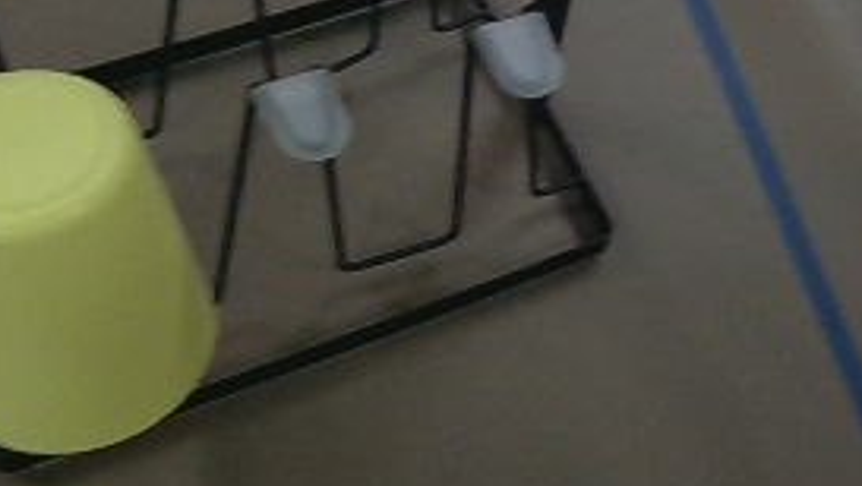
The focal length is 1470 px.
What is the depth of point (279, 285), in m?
0.519
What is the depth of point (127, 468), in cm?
48.5
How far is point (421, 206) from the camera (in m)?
0.543
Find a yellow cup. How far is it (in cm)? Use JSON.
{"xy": [52, 263], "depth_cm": 35.4}
